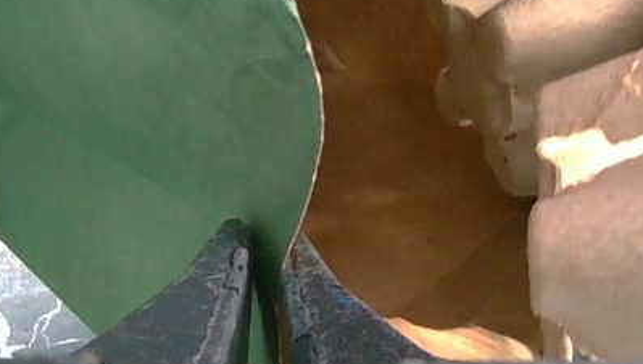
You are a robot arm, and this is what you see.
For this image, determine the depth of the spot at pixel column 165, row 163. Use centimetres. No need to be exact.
about 16 cm
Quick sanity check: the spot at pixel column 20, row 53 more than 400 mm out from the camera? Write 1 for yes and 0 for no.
0
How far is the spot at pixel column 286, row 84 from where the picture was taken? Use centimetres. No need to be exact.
about 11 cm
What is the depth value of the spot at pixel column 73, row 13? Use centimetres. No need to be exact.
about 16 cm
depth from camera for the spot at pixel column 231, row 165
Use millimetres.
about 132 mm
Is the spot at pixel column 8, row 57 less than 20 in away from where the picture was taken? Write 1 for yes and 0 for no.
1
